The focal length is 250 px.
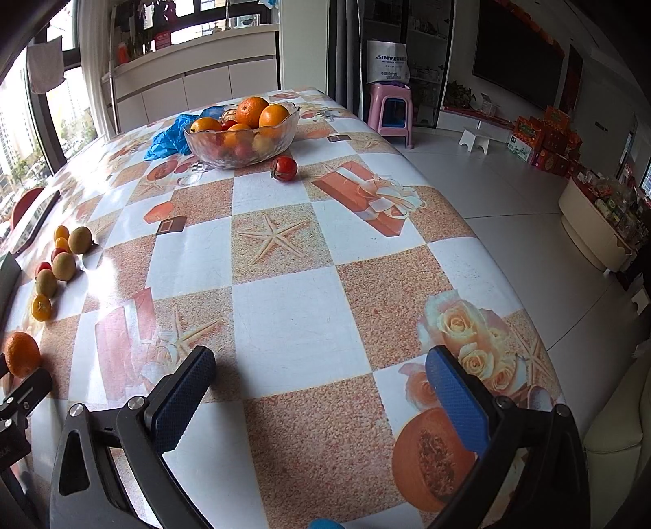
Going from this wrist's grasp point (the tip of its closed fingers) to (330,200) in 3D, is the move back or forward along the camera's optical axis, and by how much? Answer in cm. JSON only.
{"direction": "forward", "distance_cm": 6.0}

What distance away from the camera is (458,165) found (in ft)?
4.834

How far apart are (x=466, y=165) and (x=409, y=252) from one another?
1.868m

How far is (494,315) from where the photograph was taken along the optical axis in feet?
0.395

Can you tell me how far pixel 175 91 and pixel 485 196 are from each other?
6.590 feet

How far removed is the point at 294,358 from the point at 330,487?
0.064 metres

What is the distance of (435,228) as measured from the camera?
0.540 ft

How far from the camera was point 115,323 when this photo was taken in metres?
0.120

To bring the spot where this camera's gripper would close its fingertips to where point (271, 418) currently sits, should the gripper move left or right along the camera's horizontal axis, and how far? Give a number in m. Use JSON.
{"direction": "left", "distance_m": 0.022}

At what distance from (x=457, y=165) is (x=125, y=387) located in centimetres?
195.8

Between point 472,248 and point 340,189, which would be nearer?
point 472,248

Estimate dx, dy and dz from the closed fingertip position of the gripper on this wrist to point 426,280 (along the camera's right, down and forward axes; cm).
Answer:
(6.3, -3.5, 1.0)

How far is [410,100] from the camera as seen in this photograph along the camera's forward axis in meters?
1.288

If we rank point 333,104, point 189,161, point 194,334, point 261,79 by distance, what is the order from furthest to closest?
point 261,79 > point 333,104 > point 189,161 > point 194,334

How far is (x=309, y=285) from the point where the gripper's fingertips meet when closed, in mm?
35

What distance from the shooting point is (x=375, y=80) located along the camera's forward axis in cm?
116.7

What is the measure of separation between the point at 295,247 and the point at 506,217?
1.506 metres

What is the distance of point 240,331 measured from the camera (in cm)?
12.3

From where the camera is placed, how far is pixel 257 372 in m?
0.110

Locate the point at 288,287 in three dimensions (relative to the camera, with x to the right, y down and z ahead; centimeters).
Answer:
(-1.7, 0.5, 14.0)

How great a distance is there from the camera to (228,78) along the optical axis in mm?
1059

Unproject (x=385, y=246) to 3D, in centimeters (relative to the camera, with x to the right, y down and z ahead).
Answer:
(4.3, -2.0, 15.7)

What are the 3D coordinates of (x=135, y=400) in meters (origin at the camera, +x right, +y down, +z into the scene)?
(-0.064, 0.043, 0.062)

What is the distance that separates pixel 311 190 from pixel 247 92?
4.911 ft

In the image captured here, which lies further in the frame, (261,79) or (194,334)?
(261,79)

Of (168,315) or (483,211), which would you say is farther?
(483,211)

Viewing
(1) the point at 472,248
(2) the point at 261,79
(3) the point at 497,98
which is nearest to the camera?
(1) the point at 472,248
